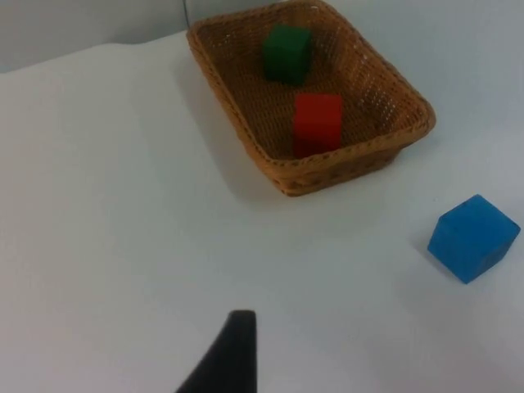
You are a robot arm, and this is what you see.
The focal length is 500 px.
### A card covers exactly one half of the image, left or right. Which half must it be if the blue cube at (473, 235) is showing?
left

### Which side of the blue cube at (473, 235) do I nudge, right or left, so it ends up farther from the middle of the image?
left

